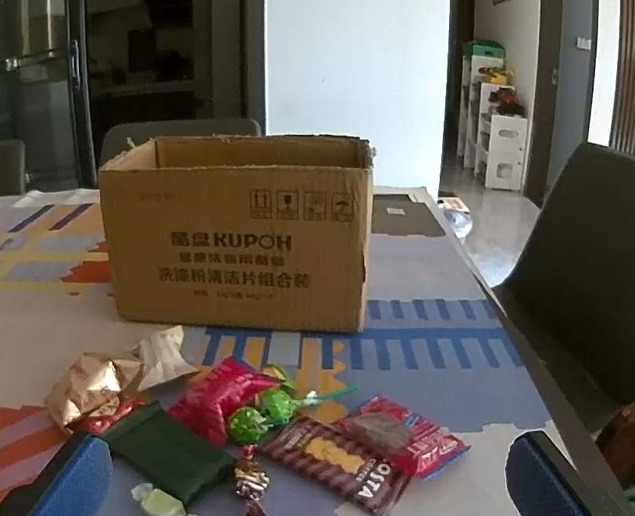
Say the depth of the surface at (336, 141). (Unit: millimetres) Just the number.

492

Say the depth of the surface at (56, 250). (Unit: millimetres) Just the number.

602

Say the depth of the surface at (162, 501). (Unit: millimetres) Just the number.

241

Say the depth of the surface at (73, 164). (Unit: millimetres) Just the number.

1783

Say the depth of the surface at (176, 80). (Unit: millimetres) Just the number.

2981

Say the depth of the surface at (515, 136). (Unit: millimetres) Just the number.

3444

